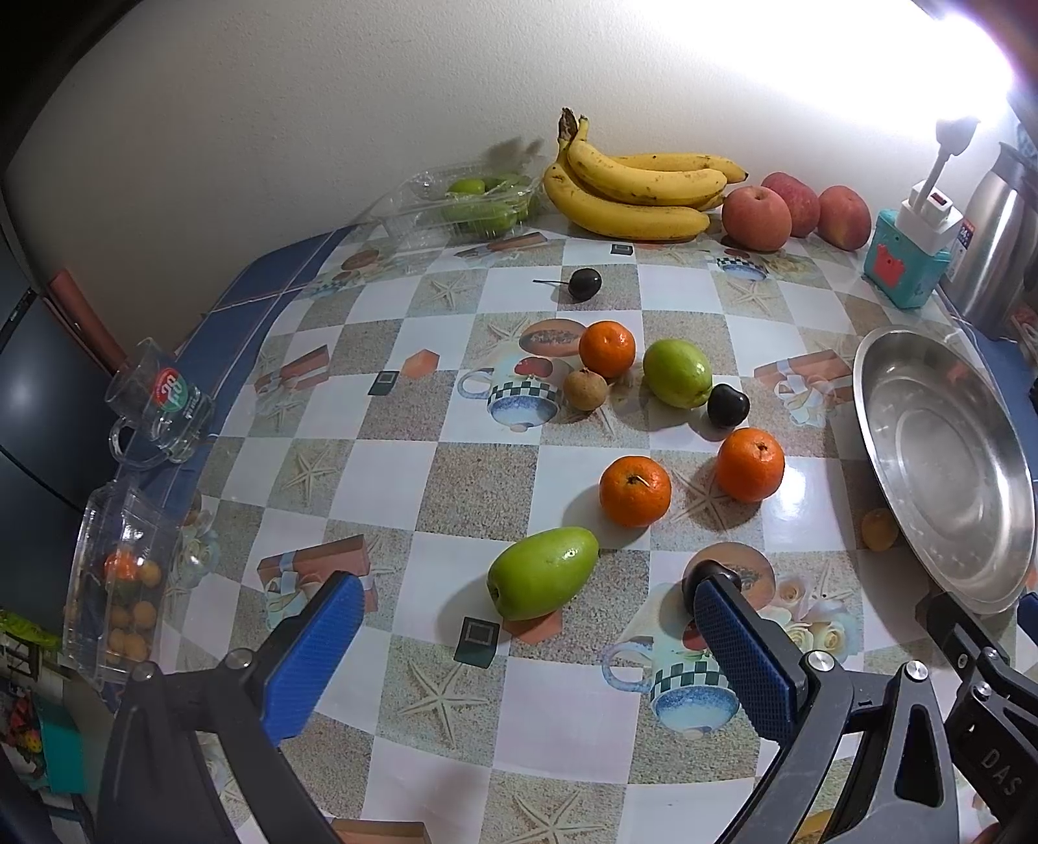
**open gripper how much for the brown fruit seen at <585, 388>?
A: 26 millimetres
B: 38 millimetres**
A: 26 millimetres

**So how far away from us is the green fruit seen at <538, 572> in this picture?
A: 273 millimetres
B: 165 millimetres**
B: 165 millimetres

